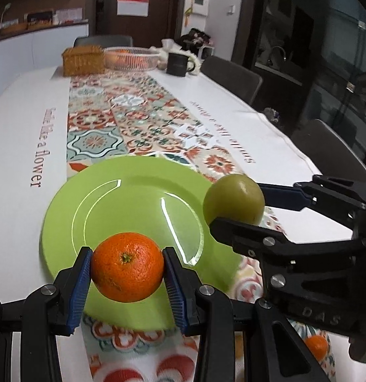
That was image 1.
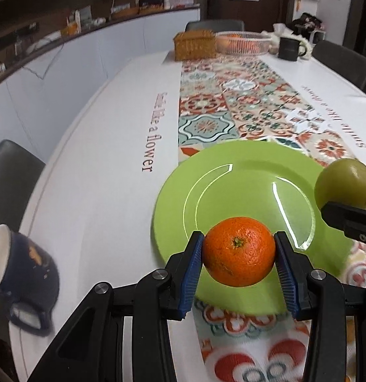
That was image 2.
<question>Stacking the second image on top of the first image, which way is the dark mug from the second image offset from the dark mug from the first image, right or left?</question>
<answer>right</answer>
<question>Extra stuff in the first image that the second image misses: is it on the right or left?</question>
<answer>right</answer>
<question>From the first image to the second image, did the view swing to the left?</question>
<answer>yes</answer>
